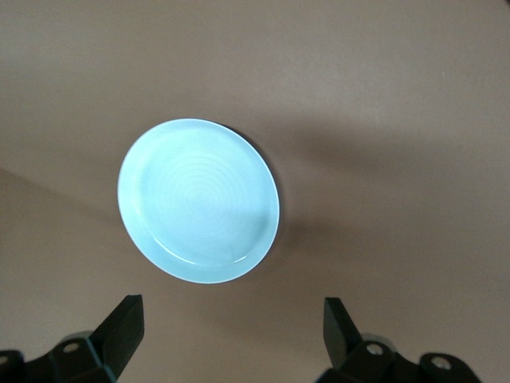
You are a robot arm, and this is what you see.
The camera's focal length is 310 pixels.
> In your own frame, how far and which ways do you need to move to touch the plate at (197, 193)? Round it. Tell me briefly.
Estimate: 5 centimetres left, 4 centimetres up and 18 centimetres forward.
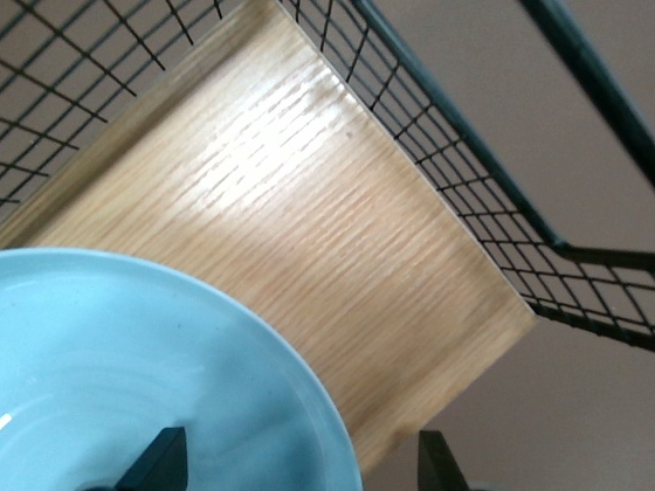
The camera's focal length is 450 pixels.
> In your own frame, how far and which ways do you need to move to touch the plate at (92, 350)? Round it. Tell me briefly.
Estimate: 7 centimetres left, 4 centimetres up and 1 centimetre back.
